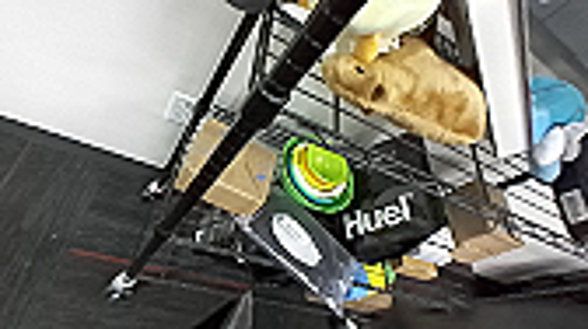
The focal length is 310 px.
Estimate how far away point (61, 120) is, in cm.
93.7
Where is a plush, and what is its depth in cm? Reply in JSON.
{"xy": [407, 85], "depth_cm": 31.2}
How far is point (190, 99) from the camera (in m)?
0.805
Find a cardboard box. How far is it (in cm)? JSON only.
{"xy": [236, 190], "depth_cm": 59.7}
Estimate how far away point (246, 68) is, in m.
0.711
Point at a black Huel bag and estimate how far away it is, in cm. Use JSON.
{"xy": [393, 218], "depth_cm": 70.2}
